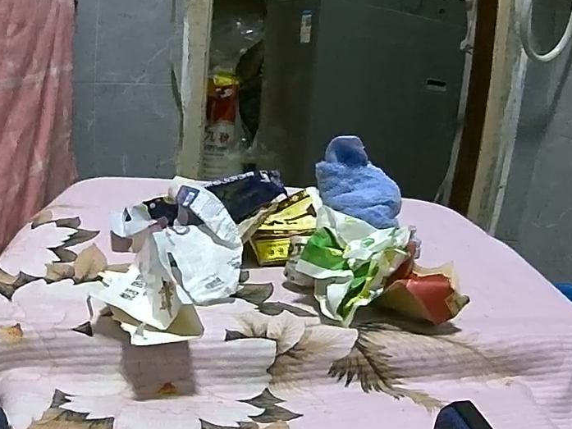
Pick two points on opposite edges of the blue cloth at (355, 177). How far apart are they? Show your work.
Physical size: about 7.0 cm
Endpoints: (320, 161), (401, 198)
Apparent size = sqrt((401 - 320)^2 + (198 - 161)^2) = 89 px
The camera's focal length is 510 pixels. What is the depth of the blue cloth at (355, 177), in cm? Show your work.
Depth = focal length * physical size / apparent size = 510 * 7.0 / 89 = 40.1 cm
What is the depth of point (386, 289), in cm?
28.1
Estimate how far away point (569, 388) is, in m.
0.265
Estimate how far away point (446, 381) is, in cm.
26.8
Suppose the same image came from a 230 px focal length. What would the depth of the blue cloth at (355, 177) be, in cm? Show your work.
Depth = focal length * physical size / apparent size = 230 * 7.0 / 89 = 18.1 cm
